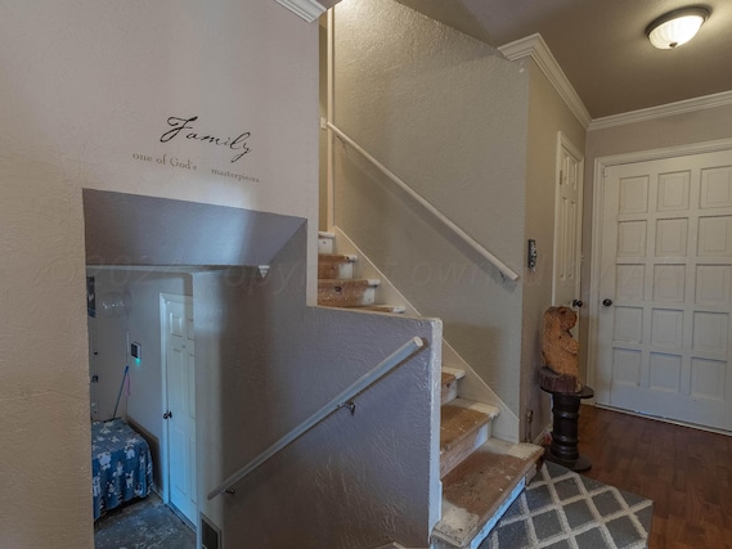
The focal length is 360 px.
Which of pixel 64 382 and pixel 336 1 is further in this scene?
pixel 336 1

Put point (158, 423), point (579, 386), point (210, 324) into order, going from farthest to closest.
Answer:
point (158, 423), point (210, 324), point (579, 386)

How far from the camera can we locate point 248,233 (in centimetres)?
167

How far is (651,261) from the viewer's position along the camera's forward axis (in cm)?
281

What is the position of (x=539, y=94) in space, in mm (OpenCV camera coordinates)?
(1012, -1046, 2056)

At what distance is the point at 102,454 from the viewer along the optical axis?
3.33 metres

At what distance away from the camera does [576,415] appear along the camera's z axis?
2.07 m

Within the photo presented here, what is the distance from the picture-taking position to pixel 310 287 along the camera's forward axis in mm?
1783

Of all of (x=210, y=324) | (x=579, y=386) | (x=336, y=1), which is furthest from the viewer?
(x=210, y=324)

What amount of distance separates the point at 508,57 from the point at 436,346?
169 centimetres

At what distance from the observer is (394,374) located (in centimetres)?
141

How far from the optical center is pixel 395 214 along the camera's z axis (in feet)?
8.24

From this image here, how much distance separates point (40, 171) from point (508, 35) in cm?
210

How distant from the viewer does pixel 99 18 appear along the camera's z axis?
3.65 ft

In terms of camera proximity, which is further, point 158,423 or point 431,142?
point 158,423

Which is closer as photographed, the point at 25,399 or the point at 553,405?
the point at 25,399

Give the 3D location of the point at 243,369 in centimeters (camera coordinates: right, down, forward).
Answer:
(-73, 58, 219)

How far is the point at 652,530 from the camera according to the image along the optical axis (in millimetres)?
1699

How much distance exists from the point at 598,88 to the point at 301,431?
114 inches

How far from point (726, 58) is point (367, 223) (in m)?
2.40

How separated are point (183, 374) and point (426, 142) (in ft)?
8.86

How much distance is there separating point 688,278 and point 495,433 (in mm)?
2028

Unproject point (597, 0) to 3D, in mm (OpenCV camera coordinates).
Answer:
(1070, -1263, 1623)
